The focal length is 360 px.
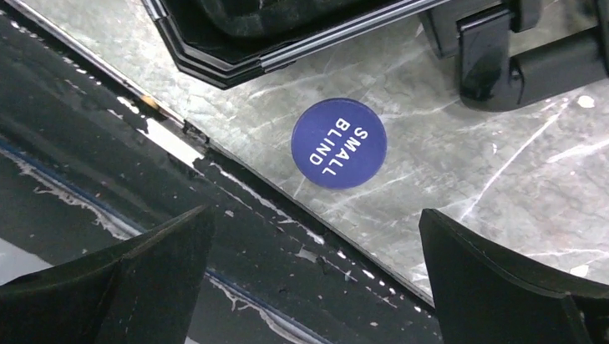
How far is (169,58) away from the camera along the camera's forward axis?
0.17 m

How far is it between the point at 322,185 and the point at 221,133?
58mm

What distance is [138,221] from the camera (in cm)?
20.8

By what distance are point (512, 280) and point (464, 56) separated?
0.281 ft

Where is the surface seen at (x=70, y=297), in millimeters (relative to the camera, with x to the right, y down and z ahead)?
(-44, 24, 71)

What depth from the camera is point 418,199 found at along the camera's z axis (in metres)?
0.19

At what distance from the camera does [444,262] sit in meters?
0.11

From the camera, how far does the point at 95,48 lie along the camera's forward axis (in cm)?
17.2

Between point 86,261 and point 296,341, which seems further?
point 296,341

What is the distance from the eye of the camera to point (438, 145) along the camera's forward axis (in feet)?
0.59

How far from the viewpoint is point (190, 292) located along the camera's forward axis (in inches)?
5.02

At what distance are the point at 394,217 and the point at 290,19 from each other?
0.12 m

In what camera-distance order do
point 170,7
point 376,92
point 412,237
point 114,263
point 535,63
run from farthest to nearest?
point 412,237
point 376,92
point 535,63
point 170,7
point 114,263

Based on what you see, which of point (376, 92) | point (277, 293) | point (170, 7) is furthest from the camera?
point (277, 293)

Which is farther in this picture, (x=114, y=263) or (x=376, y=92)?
(x=376, y=92)

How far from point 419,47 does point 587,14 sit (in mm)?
73

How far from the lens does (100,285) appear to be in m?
0.08

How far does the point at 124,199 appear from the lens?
0.20m

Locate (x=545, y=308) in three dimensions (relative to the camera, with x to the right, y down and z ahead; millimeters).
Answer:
(41, 23, 59)

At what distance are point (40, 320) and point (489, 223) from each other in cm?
19.9

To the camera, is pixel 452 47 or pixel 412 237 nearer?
pixel 452 47

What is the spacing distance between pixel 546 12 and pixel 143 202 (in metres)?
0.22

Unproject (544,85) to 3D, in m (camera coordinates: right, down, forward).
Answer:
(0.100, -0.036, 0.143)
